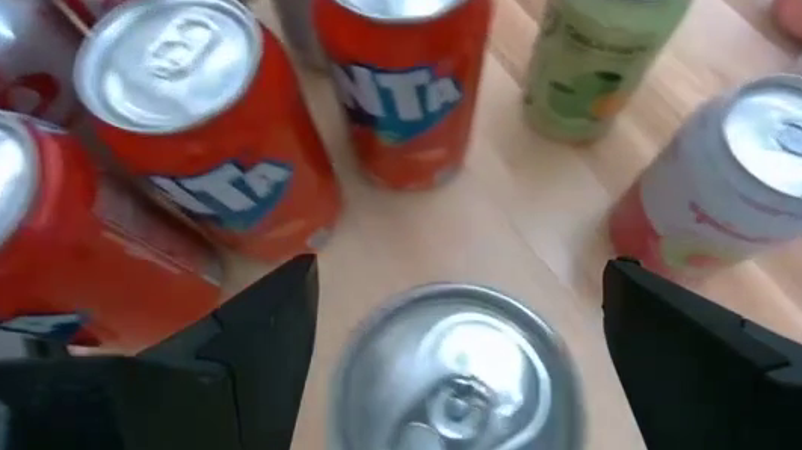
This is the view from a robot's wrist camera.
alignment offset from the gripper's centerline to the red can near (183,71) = left: 0.085 m / up: 0.039 m
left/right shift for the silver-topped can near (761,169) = right: 0.116 m
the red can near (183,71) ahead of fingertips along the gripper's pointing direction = 0.059 m
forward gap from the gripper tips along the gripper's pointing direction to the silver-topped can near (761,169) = 0.076 m
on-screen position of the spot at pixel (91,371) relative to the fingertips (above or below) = below
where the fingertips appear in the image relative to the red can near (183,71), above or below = below
